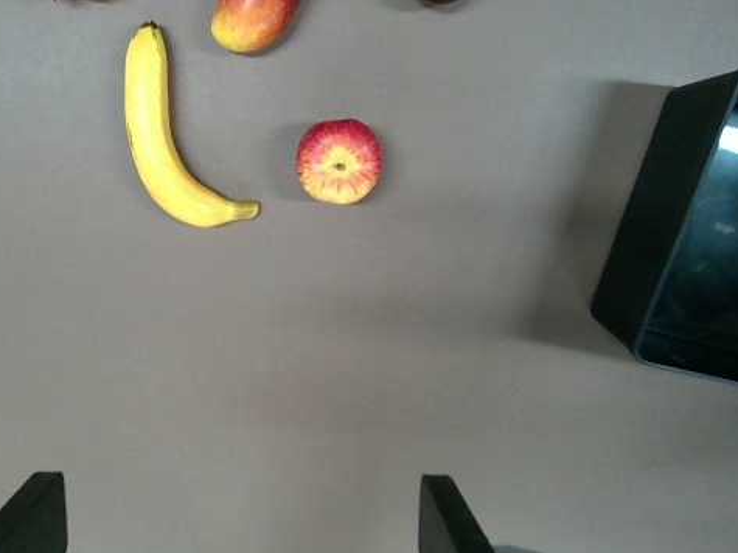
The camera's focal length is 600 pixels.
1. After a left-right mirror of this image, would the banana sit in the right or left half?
Right.
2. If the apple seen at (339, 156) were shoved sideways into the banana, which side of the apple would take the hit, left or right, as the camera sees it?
Left.
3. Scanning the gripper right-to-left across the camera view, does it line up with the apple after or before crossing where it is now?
Before.
